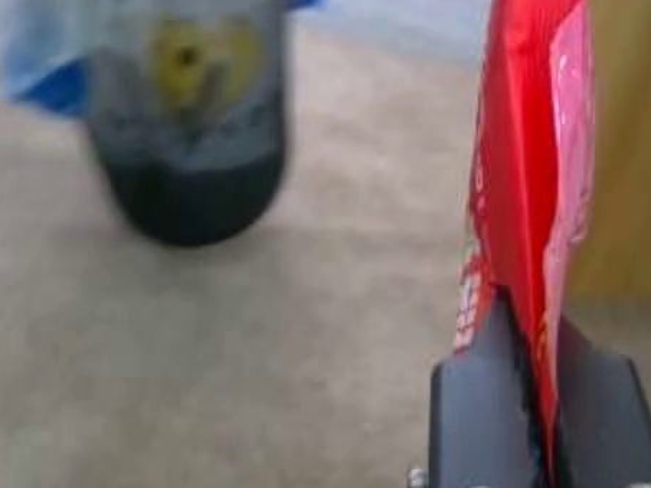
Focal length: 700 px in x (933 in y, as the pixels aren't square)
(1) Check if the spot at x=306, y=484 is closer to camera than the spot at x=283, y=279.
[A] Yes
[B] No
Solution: A
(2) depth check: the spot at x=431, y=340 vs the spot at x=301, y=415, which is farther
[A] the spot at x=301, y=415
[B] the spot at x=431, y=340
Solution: B
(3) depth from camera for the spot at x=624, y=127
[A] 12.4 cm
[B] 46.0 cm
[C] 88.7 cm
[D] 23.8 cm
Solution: C
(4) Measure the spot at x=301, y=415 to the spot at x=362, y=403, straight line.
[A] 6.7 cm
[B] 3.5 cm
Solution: A
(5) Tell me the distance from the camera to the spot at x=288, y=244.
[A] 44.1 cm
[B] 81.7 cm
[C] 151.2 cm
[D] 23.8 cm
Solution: B
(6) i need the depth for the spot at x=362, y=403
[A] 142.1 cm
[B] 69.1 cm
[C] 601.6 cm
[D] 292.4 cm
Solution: B
